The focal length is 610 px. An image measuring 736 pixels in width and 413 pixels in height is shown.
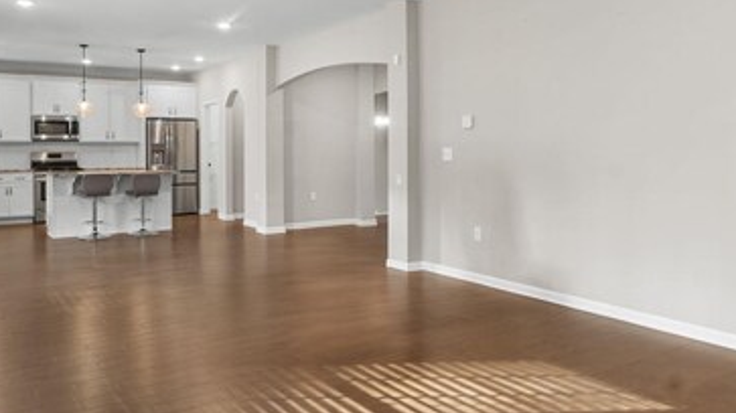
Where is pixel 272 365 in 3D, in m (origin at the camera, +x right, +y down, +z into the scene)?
(-0.55, 0.89, 3.53)

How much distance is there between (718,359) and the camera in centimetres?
375

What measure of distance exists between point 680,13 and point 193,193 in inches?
343

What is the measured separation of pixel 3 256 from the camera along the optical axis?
267 inches

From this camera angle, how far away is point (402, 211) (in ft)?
20.3

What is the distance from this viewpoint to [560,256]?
4.94 meters

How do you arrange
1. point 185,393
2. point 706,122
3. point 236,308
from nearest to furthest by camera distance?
1. point 185,393
2. point 706,122
3. point 236,308

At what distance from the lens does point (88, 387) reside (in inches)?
124

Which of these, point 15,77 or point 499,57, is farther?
point 15,77

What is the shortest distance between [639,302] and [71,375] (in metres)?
3.69

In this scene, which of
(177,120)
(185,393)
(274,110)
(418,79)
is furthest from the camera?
(177,120)

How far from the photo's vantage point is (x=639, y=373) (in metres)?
3.48

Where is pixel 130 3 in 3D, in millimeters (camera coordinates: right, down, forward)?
(-2390, -2049, 5798)

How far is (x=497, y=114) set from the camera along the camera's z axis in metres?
5.34

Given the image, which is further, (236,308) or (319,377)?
(236,308)

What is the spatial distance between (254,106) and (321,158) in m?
1.33

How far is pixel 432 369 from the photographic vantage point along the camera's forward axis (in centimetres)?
350

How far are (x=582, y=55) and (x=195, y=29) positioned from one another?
4.61m

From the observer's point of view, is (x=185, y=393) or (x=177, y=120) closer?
(x=185, y=393)

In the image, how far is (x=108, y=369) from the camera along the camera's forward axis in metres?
3.41

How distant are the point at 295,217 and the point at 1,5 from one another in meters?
4.84

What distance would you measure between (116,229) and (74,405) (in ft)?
19.9

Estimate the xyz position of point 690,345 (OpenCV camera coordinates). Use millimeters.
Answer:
(1987, 843, 3994)
